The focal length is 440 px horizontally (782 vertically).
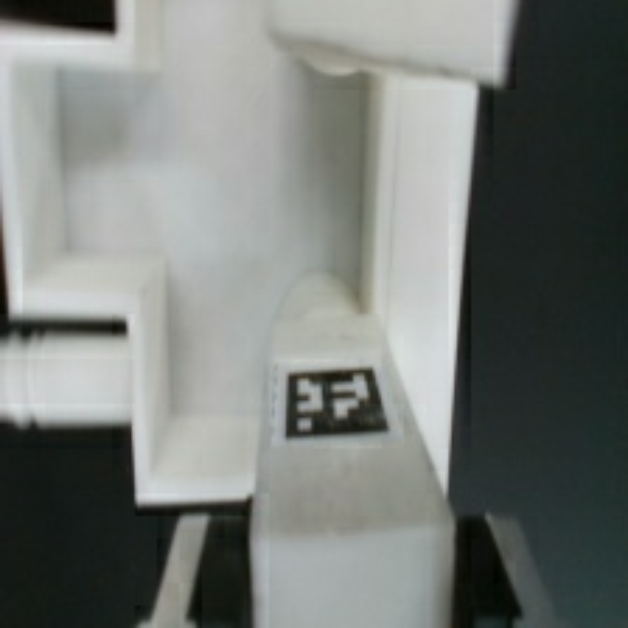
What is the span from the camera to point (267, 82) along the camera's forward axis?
0.138 metres

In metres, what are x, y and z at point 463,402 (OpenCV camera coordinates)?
(0.053, 0.019, 0.161)

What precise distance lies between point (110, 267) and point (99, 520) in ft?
0.188

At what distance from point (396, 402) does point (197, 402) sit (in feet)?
0.296

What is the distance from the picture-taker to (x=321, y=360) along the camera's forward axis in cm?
9.4

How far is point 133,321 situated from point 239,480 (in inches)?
1.54

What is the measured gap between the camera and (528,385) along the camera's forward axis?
6.37 inches

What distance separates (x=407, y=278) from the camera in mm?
122

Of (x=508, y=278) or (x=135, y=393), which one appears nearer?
(x=135, y=393)

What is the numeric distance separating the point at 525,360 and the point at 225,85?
11.7 cm

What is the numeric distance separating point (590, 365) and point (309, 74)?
0.385 ft

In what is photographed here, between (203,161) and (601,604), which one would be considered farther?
(601,604)

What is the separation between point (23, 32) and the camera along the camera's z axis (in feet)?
0.352

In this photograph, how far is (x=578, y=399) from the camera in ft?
0.538

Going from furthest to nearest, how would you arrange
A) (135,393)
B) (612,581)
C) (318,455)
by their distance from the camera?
(612,581)
(135,393)
(318,455)

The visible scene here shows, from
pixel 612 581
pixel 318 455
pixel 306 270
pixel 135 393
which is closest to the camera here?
pixel 318 455

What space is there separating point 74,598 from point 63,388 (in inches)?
2.27

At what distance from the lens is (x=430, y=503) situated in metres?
0.066

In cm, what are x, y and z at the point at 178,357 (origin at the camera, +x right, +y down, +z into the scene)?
(-4.8, 0.9, 15.0)

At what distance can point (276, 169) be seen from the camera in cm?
14.2

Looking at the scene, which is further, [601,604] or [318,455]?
[601,604]

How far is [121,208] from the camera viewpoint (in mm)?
141

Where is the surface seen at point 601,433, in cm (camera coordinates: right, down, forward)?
(10.6, 2.6, 16.7)
